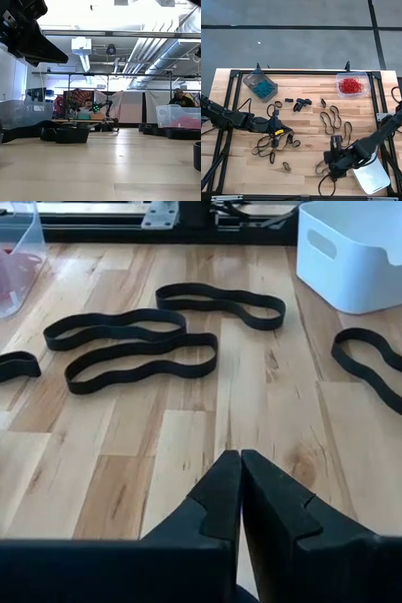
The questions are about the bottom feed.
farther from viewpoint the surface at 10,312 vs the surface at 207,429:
The surface at 10,312
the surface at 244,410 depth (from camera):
0.306 m
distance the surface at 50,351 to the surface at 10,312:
0.093 m
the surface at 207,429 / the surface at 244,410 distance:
0.038 m
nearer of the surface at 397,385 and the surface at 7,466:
The surface at 7,466
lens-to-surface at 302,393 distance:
0.319 m
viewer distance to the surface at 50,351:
0.370 m
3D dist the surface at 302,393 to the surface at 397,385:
0.089 m
